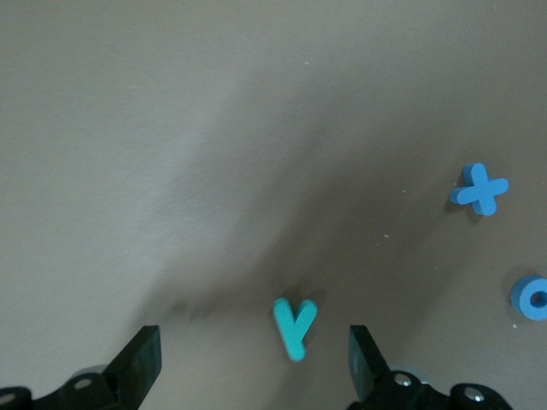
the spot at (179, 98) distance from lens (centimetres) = 17.4
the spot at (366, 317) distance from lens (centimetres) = 19.2
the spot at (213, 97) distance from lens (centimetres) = 17.5
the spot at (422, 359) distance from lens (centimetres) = 19.6
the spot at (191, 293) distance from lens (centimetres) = 18.4
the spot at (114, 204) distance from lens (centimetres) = 17.6
